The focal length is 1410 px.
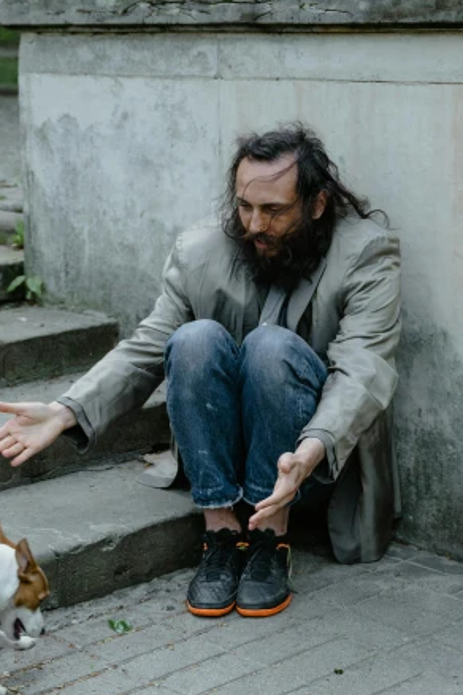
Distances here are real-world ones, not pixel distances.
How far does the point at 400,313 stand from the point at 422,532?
721 millimetres

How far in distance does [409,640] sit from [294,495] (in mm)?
522

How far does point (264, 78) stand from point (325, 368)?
1146mm

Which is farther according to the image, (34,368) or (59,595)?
(34,368)

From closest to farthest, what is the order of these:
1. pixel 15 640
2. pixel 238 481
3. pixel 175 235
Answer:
1. pixel 15 640
2. pixel 238 481
3. pixel 175 235

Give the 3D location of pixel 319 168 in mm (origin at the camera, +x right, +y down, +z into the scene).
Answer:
(258, -522, 4116)

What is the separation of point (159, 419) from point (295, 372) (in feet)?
3.71

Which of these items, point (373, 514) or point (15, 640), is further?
point (373, 514)

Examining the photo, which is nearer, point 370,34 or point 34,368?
point 370,34

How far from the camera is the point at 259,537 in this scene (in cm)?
409

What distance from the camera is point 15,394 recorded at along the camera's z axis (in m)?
5.00

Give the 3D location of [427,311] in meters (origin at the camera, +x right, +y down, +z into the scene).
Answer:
(0.60, -0.11, 4.32)

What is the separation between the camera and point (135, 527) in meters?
4.18

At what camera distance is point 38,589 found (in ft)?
11.3

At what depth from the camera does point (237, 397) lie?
405 cm

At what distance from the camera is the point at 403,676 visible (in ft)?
11.9

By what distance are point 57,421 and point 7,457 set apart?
0.88ft

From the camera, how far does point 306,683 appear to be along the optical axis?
3.58 metres

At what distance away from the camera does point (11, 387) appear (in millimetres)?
5065

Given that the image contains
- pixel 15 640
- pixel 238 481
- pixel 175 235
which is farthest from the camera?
pixel 175 235

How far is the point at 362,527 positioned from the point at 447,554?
0.32 metres

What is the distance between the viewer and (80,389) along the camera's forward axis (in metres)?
4.02

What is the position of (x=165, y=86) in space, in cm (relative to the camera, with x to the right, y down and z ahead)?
(-24, -94, 502)
